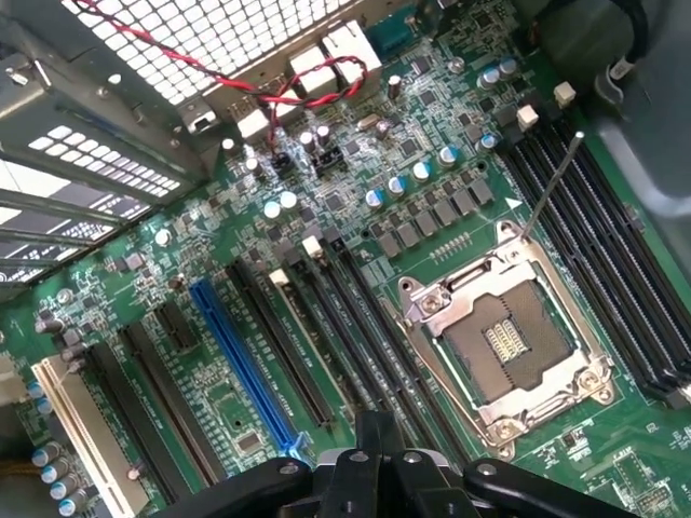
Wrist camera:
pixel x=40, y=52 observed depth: 11.0 centimeters.
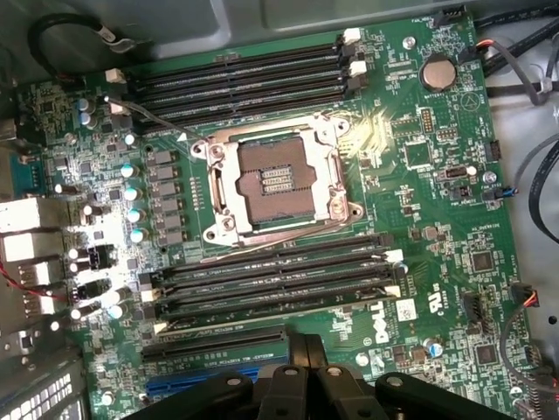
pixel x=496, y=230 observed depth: 21.7 centimeters.
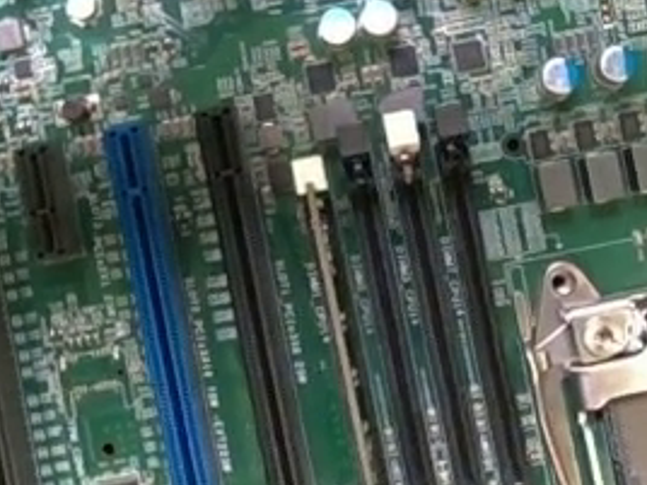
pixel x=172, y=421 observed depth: 20.6 centimeters.
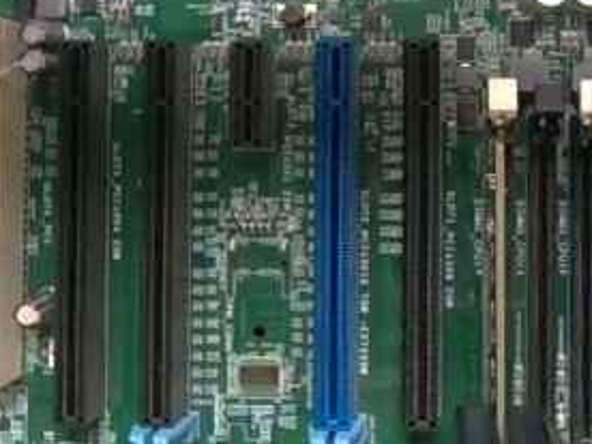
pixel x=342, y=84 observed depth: 19.5 centimeters.
